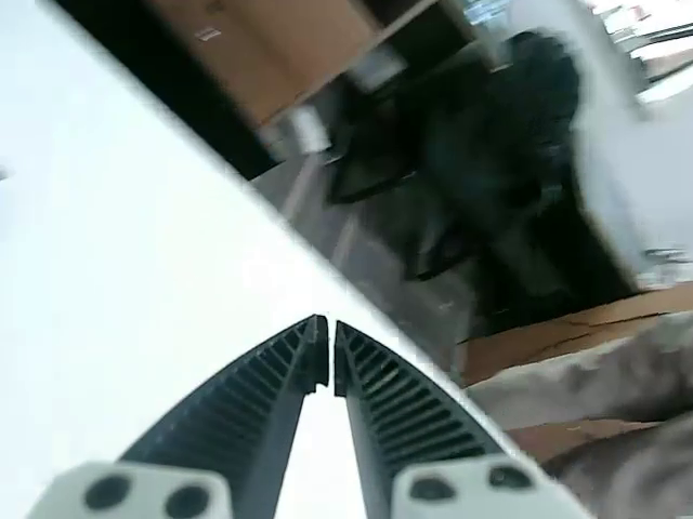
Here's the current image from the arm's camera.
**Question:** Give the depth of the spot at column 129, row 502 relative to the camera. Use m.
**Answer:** around 0.069 metres

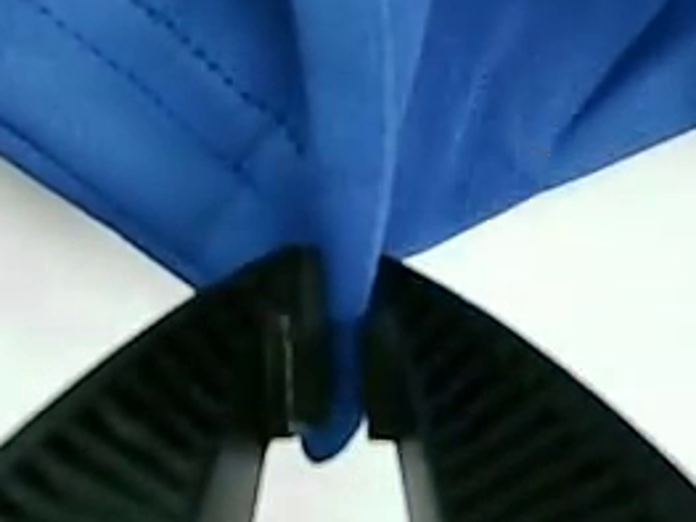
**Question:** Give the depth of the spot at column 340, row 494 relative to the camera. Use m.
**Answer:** around 0.203 metres

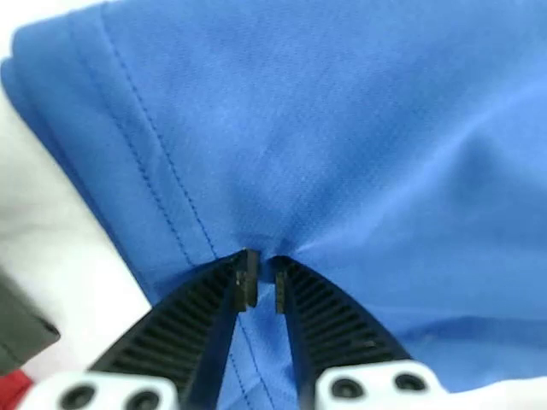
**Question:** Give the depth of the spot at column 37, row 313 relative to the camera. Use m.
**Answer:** around 0.121 metres

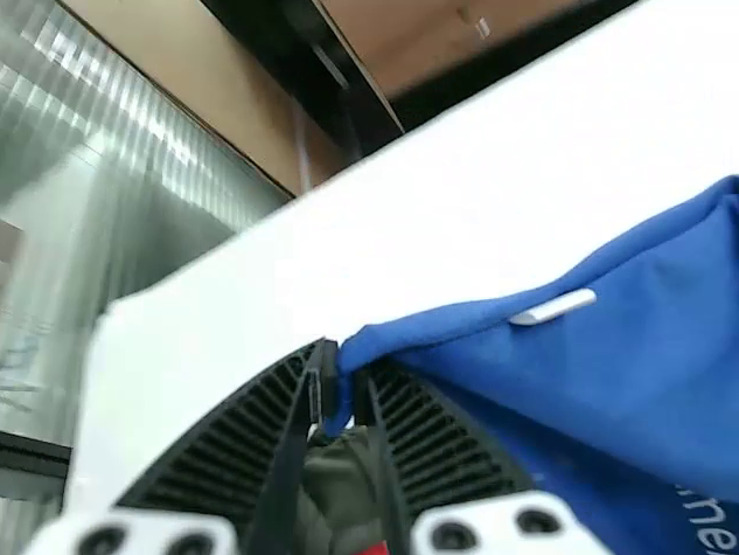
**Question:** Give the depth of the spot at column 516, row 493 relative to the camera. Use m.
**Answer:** around 0.081 metres

